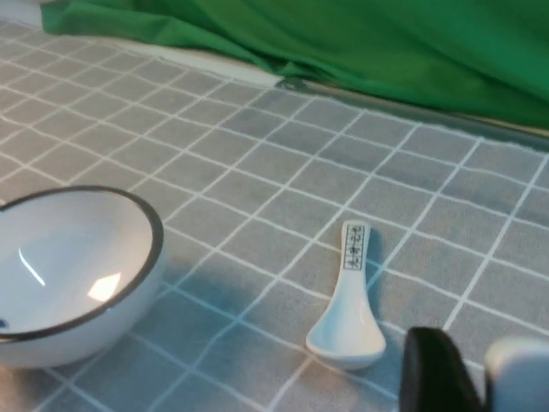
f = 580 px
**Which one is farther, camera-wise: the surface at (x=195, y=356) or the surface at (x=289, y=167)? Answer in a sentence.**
My answer is the surface at (x=289, y=167).

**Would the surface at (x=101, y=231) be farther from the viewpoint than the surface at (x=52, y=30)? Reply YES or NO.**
NO

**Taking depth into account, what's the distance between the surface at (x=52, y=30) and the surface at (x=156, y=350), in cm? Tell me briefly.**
approx 50.1 centimetres

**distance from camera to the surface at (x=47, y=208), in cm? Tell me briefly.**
About 33.1 centimetres from the camera.

